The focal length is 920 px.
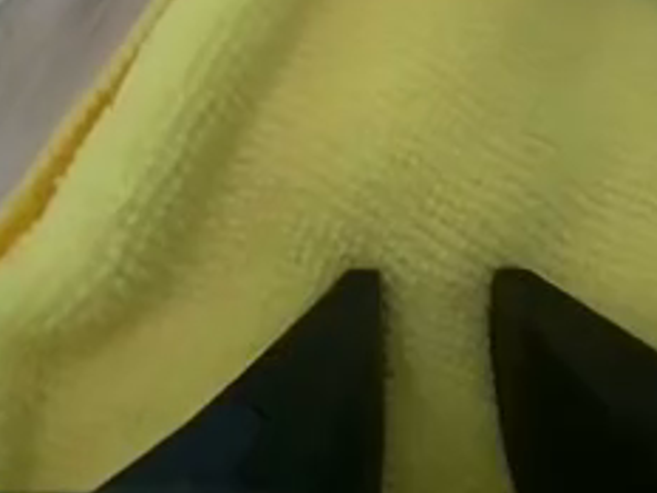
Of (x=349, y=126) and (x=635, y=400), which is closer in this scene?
(x=635, y=400)

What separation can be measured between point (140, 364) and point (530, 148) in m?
0.053

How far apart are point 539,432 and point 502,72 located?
47 millimetres

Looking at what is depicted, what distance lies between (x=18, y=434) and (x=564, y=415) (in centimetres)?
6.0

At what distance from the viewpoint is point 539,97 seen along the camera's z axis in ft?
0.370

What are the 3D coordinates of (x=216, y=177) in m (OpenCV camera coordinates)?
(-0.013, -0.008, 0.110)

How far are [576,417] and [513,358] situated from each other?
0.056 feet

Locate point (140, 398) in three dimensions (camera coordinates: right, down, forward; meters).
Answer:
(-0.021, 0.017, 0.107)

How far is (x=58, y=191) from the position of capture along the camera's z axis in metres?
0.109

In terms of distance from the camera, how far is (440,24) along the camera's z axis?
0.113 m

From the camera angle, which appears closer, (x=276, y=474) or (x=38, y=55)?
(x=276, y=474)

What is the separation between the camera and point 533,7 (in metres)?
0.115

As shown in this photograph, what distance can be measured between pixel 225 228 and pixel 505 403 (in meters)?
0.038

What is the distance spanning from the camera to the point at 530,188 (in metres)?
0.111

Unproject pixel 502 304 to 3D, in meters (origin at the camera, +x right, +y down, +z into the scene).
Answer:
(0.019, 0.006, 0.100)

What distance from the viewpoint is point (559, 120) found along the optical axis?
0.113 meters

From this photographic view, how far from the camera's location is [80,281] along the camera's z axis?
0.104 meters

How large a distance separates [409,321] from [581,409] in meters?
0.035

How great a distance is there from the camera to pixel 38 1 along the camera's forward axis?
0.396 ft

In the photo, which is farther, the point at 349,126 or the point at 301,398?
the point at 349,126

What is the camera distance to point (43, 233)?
10.6cm
